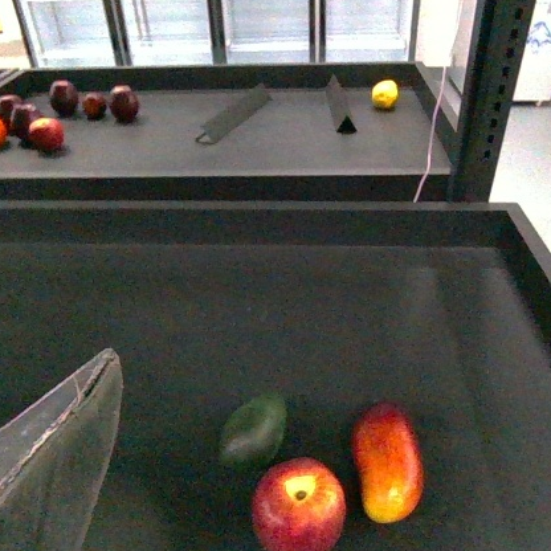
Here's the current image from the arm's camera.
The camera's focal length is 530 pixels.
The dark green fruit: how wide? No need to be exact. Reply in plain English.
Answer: 62 mm
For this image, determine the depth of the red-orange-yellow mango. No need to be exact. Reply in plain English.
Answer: That's 485 mm.
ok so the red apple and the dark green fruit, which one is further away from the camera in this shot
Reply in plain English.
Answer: My answer is the dark green fruit.
